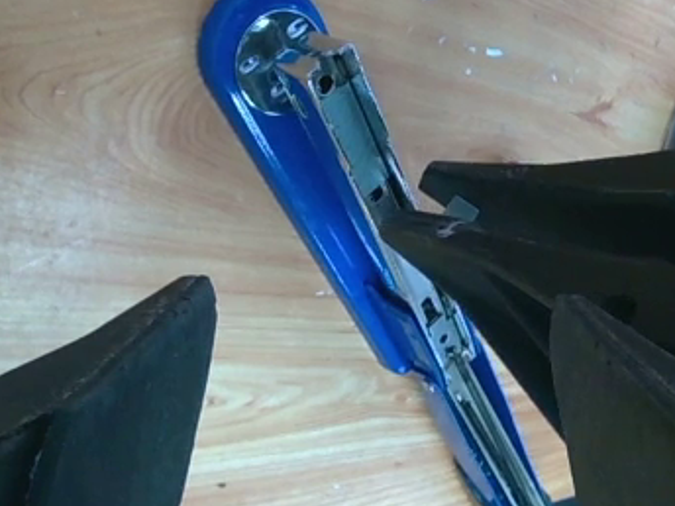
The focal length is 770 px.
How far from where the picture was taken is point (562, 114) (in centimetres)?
30.3

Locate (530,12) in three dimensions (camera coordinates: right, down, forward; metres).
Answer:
(0.070, -0.087, 0.271)

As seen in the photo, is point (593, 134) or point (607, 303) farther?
point (593, 134)

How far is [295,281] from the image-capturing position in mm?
251

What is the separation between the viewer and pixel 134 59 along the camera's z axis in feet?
0.63

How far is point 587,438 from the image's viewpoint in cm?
12.1

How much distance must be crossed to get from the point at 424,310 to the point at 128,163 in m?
0.11

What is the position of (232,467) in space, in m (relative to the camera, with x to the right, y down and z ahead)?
(-0.035, 0.072, 0.263)

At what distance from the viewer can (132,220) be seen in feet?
0.68

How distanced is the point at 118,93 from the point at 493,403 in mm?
184

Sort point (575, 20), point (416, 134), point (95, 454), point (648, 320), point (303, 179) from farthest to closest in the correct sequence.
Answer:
point (575, 20) → point (416, 134) → point (303, 179) → point (648, 320) → point (95, 454)

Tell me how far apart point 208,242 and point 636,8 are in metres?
0.21

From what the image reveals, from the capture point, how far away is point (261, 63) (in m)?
0.20

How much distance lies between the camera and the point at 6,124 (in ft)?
0.59

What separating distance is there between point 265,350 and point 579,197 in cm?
12.1

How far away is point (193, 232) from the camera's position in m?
0.22

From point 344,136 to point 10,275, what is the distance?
0.09 m

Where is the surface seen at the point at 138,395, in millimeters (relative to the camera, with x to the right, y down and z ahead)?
(-27, 19, 108)

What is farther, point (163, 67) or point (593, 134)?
point (593, 134)

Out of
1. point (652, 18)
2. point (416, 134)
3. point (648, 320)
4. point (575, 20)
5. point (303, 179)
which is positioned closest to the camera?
point (648, 320)

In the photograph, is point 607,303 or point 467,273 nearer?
point 607,303

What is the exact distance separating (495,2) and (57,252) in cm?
16.3

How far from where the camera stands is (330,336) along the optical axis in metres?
0.27
